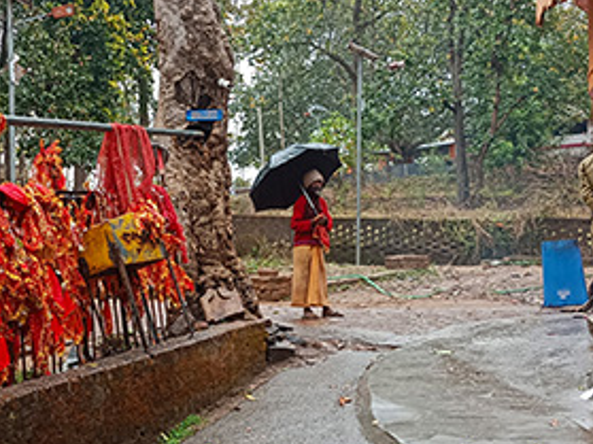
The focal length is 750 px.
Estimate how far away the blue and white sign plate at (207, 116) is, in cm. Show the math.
Edge pixels: (185, 115), (223, 115)
Physical size ~ 33.6 cm
Apparent size = 223 - 185 = 38 px
Distance = focal length * physical size / apparent size = 750 * 33.6 / 38 = 663.2 cm
